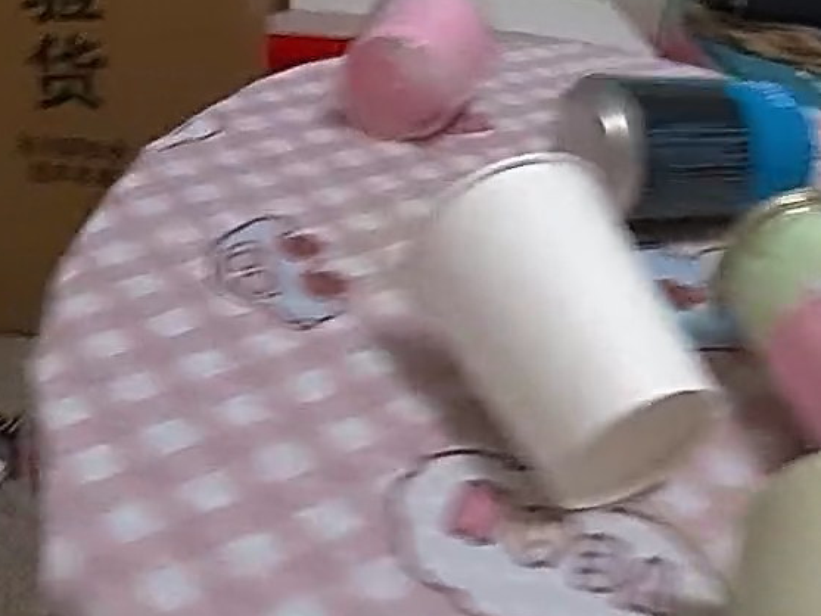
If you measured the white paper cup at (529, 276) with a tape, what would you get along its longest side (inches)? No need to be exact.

I'd put the white paper cup at (529, 276) at 4 inches.

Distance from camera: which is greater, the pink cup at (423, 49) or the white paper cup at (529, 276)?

I think the pink cup.

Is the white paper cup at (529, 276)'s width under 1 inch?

no

